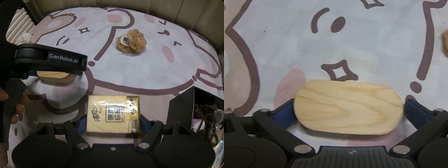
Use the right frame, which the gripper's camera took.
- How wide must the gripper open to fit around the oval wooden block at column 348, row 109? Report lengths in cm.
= 4.2
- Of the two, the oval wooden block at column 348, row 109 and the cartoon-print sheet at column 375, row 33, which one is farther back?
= cartoon-print sheet
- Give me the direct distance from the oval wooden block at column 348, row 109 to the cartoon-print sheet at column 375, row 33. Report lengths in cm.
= 9.5
